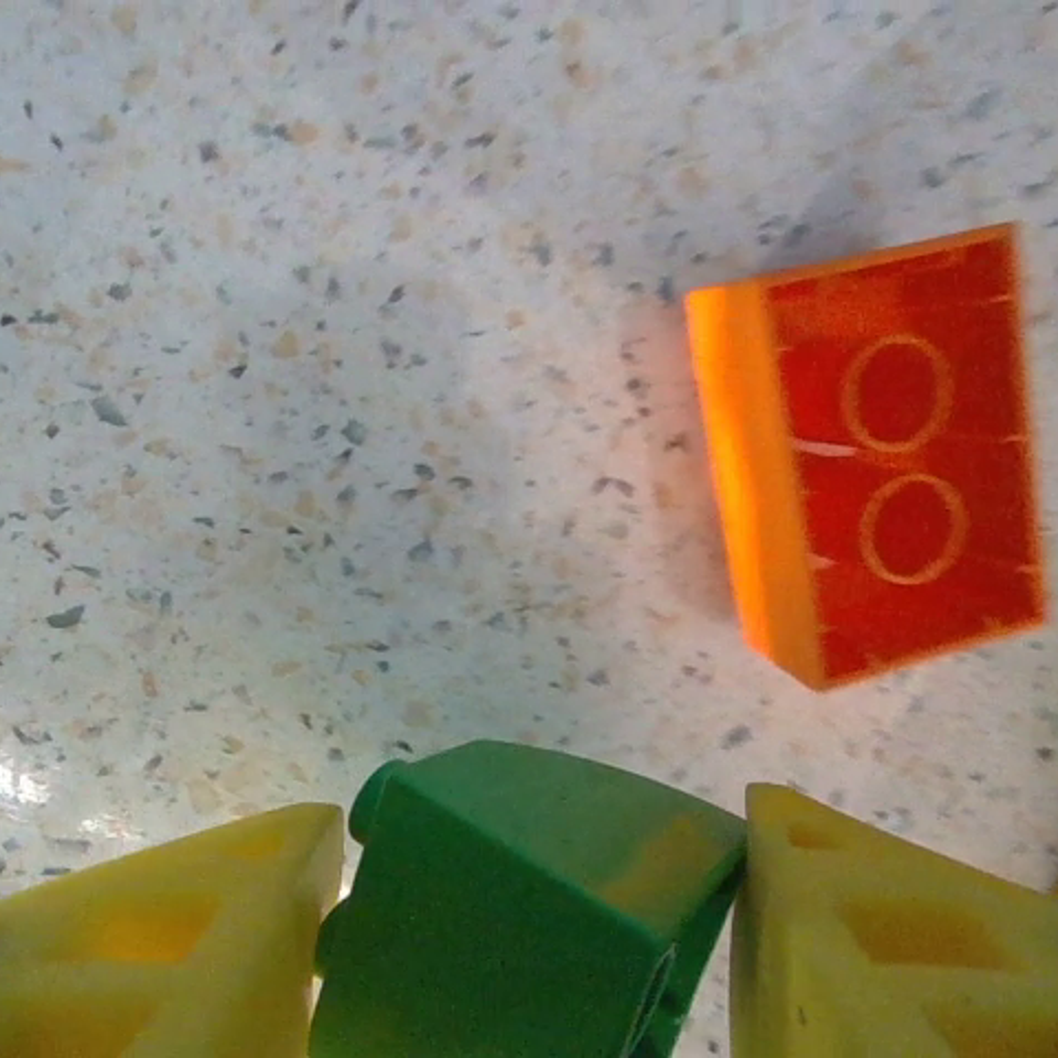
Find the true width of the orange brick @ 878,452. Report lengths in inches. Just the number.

1.4

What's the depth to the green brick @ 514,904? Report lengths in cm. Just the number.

7.2

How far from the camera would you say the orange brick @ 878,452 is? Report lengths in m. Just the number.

0.097

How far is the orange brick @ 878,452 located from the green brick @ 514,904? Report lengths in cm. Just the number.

6.3

